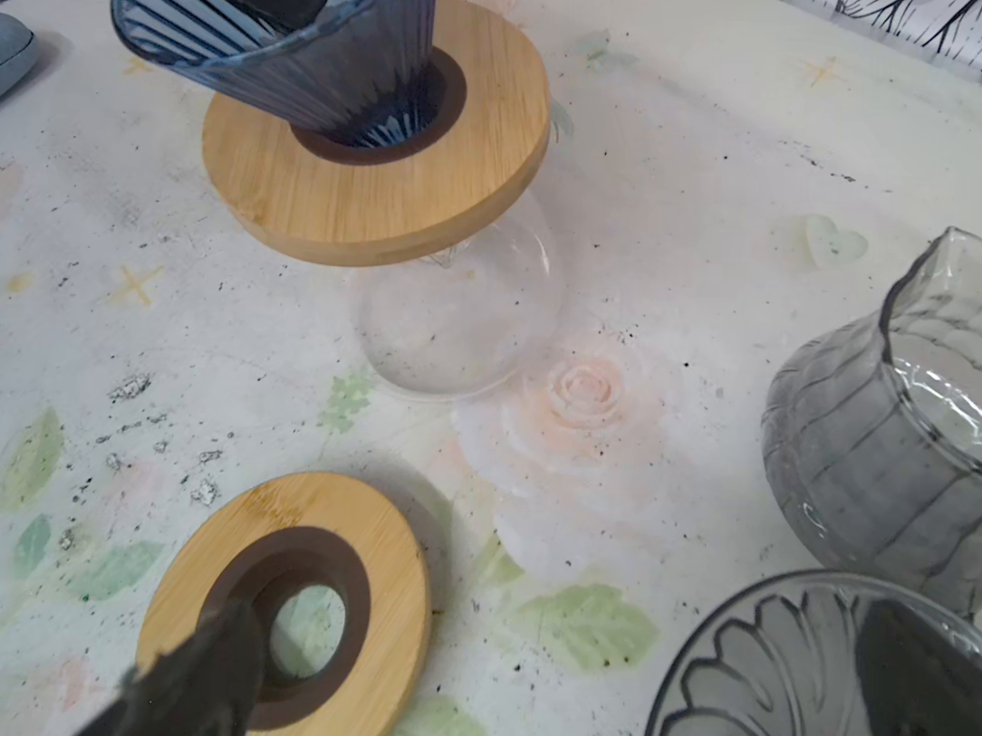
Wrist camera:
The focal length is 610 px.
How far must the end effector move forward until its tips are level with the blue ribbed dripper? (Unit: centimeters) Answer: Approximately 11.7 cm
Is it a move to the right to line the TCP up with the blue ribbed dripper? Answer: No
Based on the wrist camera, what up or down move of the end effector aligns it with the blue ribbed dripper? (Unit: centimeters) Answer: 6.0 cm up
